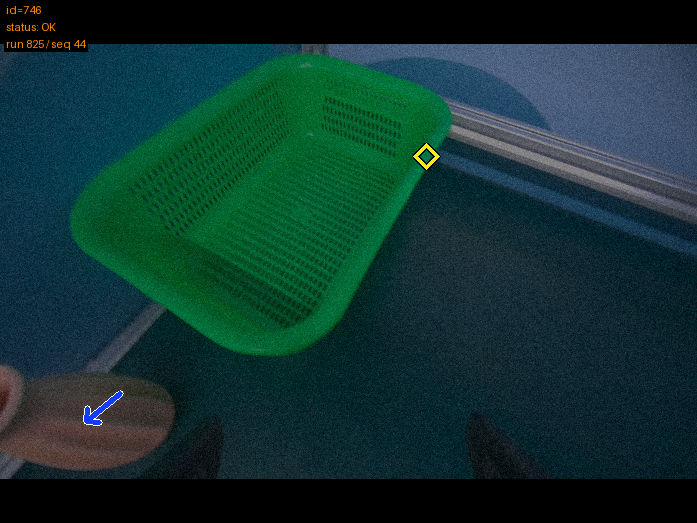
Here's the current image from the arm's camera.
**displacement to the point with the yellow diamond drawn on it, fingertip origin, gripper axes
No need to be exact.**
8cm right / 7cm up / 20cm forward

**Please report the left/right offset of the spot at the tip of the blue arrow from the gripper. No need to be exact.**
17cm left

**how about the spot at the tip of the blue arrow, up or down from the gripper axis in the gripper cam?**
Down

